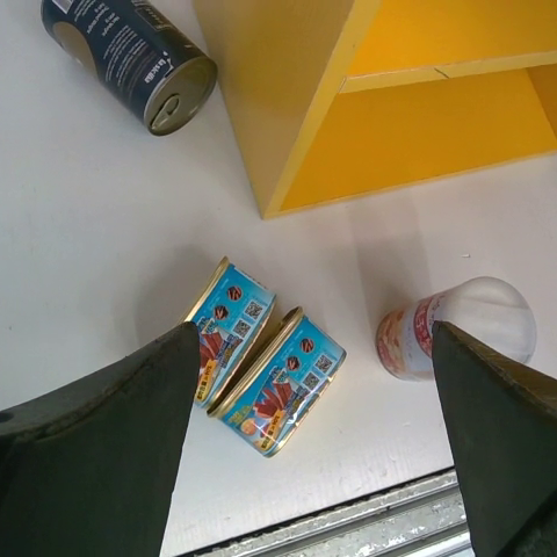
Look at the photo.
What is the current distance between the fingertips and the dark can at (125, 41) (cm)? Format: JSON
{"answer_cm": 28.4}

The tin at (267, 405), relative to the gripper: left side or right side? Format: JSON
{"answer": "left"}

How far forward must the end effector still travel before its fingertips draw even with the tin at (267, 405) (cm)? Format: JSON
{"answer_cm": 4.8}

